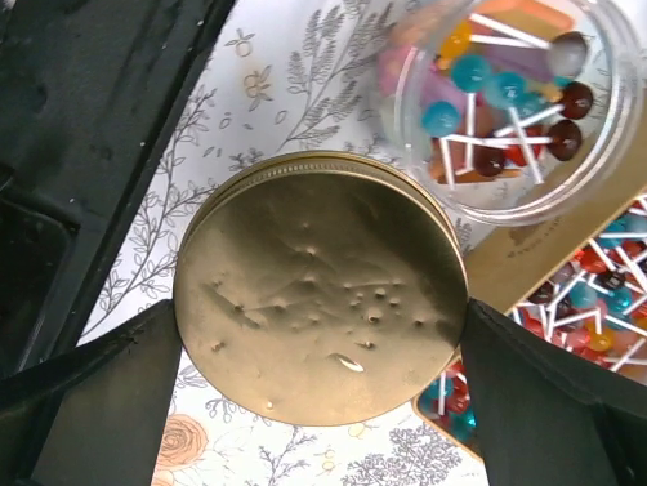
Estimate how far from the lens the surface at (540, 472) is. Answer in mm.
93 millimeters

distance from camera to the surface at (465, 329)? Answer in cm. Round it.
14 centimeters

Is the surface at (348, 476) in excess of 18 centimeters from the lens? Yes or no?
yes

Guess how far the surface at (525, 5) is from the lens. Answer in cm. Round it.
18 centimeters

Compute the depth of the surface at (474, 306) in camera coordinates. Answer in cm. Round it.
14 centimeters

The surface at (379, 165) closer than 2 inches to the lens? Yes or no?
no

